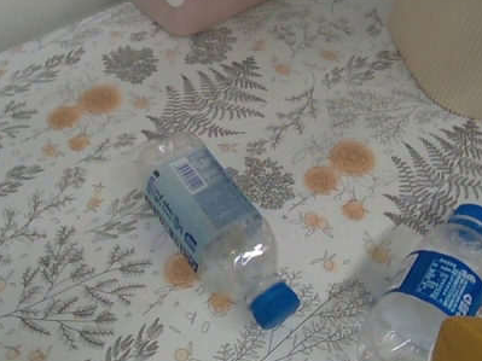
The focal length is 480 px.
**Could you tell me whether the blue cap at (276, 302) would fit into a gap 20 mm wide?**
no

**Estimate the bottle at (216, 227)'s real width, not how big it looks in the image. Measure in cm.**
6.1 cm or so.

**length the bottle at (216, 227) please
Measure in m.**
It's 0.172 m long.

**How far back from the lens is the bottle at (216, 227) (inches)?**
It's roughly 13.1 in from the lens.

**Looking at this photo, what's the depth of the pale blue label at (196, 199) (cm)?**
It's roughly 34.5 cm from the lens.

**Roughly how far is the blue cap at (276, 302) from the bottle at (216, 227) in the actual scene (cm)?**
Roughly 6.4 cm.

